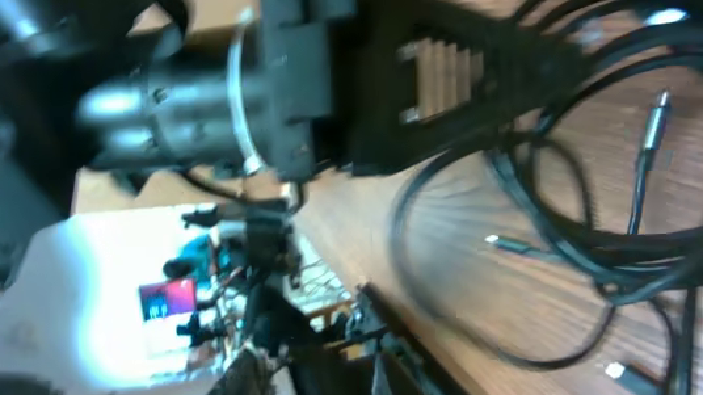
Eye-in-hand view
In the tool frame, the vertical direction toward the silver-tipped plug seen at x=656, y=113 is up.
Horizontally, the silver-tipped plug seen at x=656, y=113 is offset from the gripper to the right.
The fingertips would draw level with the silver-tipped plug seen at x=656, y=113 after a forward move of 159 mm.
